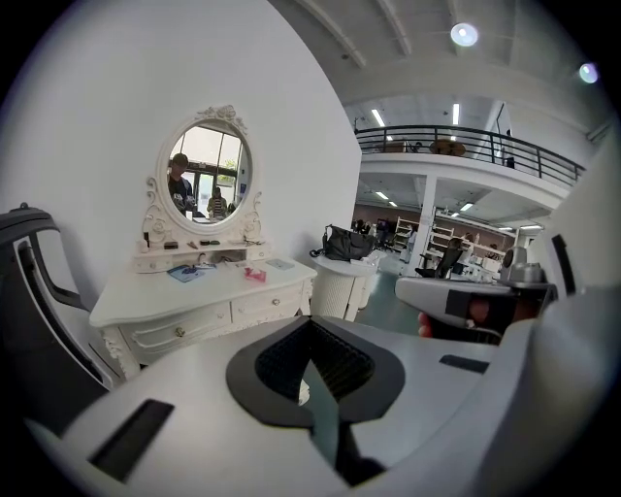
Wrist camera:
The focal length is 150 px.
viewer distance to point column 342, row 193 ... 61.8 inches
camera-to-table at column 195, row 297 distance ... 16.0 inches
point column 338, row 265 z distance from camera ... 40.3 inches
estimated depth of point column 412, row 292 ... 3.9 inches
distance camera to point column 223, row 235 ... 29.7 inches
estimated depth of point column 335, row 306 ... 40.8 inches
